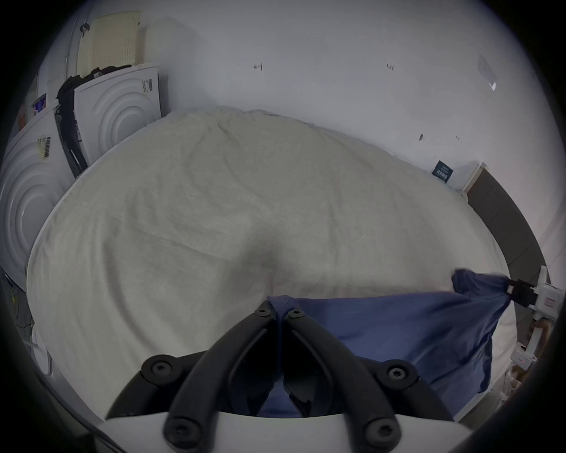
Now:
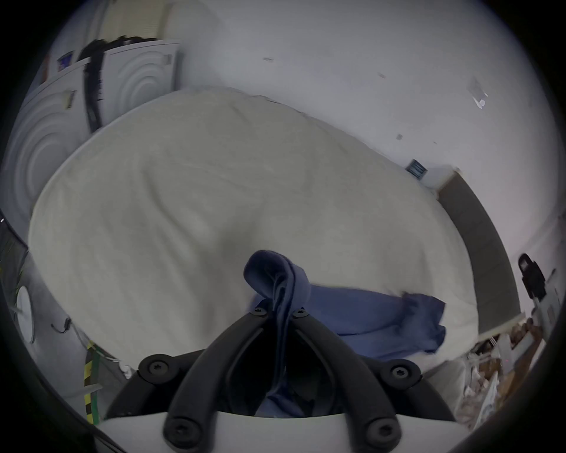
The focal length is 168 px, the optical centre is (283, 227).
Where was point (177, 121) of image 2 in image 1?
[151, 159]
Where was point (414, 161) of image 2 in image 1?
[440, 163]
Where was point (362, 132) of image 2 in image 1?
[379, 137]
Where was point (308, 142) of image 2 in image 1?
[322, 162]
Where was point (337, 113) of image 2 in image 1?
[348, 119]
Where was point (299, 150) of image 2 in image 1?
[312, 178]
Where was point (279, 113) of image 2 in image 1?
[281, 129]
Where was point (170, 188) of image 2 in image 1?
[132, 276]
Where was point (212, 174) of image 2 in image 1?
[184, 248]
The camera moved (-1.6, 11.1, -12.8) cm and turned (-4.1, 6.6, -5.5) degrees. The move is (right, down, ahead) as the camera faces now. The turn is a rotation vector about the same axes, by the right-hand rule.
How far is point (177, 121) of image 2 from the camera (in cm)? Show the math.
In image 1: (151, 159)
Lens distortion: too large to triangulate
Depth ≈ 40.1 cm
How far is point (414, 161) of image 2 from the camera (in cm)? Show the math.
In image 1: (440, 163)
Lens distortion: too large to triangulate
Depth ≈ 95.3 cm
